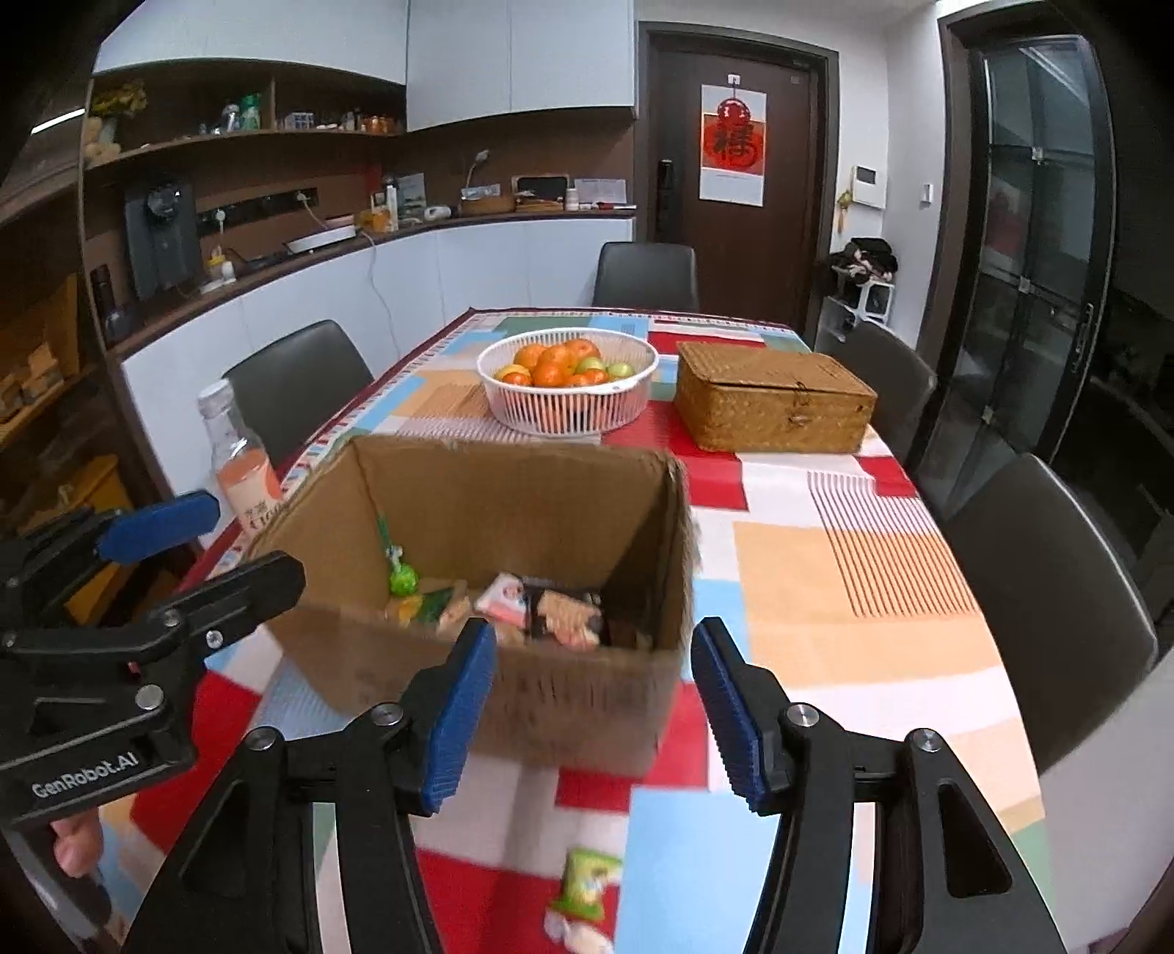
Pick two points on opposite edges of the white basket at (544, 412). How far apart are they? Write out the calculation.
Actual size ≈ 21.3 cm
Edge pixels: (483, 385), (650, 379)
Size in the image = √((650 - 483)² + (385 - 379)²) = 167 px
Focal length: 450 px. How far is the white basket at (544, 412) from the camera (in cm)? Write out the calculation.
Depth = focal length × actual size / size in the image = 450 × 21.3 / 167 = 57.4 cm
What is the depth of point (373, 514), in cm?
32.6
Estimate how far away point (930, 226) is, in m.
1.189
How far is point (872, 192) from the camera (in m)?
1.493
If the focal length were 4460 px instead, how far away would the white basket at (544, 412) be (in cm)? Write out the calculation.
Depth = focal length × actual size / size in the image = 4460 × 21.3 / 167 = 568.9 cm
